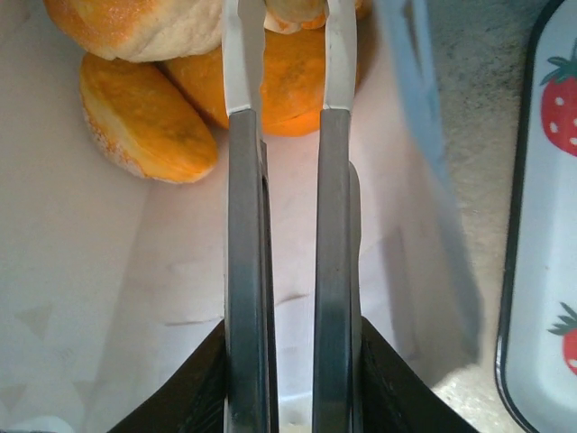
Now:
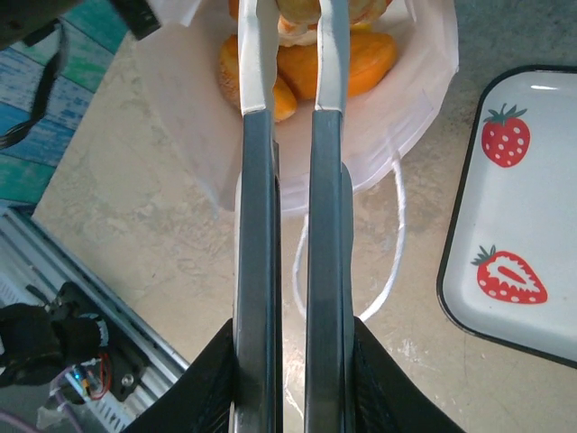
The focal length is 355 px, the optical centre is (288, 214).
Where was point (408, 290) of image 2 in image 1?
[449, 374]
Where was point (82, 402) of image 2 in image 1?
out of view
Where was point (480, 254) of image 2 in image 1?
[563, 317]
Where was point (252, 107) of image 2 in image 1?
moved
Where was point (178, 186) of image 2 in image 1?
[117, 244]
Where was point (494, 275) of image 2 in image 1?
out of view
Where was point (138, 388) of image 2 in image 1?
out of view
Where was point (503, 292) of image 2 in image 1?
out of view
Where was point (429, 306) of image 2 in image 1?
[486, 397]
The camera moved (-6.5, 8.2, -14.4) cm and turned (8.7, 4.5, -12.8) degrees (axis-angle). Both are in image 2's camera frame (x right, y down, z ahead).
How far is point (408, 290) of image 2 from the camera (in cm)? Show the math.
In image 1: (449, 374)
Lens distortion: small
Corrected for the turn = (449, 374) rotated by (-8.7, -4.5, 12.8) degrees = (382, 470)
Parallax in y = 470 - 290 = 180 px
Pixels from centre = 470 - 214 = 256 px
Depth = (focal length * move down - pixels from centre * move ahead) / parallax = (355 * 8.2 - 256 * (-14.4)) / 180 = (2911 - (-3686.4)) / 180 = 6597.4 / 180 = 36.7 cm
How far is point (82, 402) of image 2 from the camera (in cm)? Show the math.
In image 1: out of view, so can't triangulate
Estimated depth: about 50.6 cm
